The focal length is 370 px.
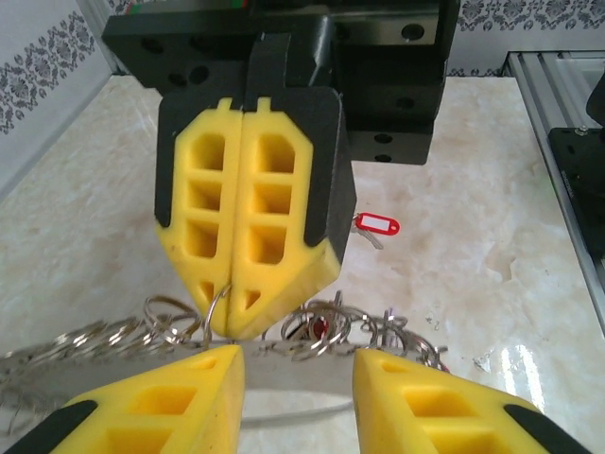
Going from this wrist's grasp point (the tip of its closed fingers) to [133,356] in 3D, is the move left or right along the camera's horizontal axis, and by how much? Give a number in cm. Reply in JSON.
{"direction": "left", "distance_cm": 4.9}

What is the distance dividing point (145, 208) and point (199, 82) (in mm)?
397

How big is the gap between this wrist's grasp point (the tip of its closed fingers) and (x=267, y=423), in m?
0.242

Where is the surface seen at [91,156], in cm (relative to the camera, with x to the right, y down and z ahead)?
(-30.6, -11.0, 55.2)

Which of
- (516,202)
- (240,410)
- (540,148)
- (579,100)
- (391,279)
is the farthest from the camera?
(579,100)

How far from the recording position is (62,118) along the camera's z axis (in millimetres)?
638

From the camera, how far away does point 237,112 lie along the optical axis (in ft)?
0.321

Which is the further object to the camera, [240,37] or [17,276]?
[17,276]

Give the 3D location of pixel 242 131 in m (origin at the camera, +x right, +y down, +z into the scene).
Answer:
(-0.014, -0.026, 0.098)

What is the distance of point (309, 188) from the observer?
93 millimetres

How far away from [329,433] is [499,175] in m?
0.351

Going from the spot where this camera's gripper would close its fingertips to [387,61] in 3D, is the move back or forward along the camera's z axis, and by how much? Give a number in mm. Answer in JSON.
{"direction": "forward", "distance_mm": 21}

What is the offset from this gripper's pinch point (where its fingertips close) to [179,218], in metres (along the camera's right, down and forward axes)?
(-0.033, -0.037, 0.010)

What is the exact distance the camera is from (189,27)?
0.104 metres

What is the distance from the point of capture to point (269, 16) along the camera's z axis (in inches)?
3.89

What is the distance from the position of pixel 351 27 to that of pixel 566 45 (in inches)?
27.07

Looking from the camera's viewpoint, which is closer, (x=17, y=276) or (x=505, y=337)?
(x=505, y=337)

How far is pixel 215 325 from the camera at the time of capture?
0.103 m

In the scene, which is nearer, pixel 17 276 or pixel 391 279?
pixel 391 279

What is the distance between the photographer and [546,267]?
0.363m

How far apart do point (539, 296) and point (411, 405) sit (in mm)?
341

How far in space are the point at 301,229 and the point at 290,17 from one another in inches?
2.19

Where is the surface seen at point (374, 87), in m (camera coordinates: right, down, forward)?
(0.025, -0.045, 0.116)

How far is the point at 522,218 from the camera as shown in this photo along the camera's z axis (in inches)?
15.84

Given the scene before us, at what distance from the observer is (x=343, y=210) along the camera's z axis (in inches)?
4.38

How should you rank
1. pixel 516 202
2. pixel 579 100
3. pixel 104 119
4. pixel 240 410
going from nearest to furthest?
pixel 240 410 → pixel 516 202 → pixel 579 100 → pixel 104 119

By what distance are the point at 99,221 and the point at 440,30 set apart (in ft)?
1.524
